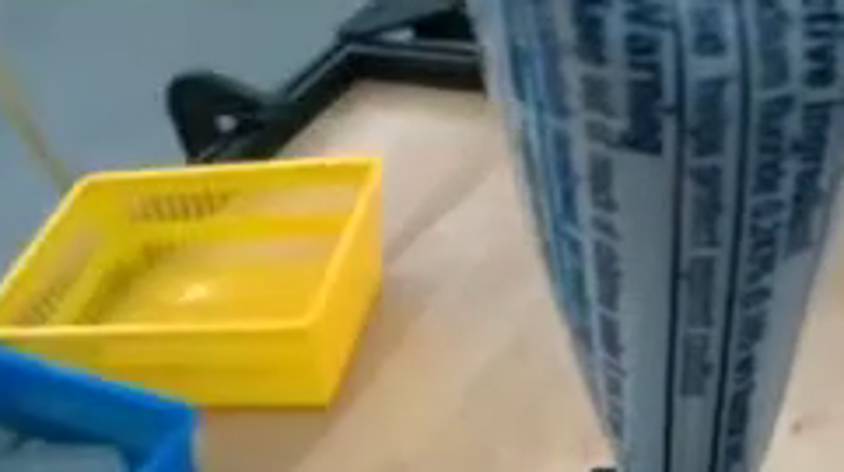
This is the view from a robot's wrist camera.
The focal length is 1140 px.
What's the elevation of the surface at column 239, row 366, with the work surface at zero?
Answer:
3.1 centimeters
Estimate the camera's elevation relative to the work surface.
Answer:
32.0 centimeters
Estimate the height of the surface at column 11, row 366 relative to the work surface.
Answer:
5.7 centimeters
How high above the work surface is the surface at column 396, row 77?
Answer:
0.0 centimeters
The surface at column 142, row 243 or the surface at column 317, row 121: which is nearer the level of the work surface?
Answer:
the surface at column 317, row 121
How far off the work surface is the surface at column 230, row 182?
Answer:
4.4 centimeters
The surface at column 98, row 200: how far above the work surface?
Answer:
5.0 centimeters
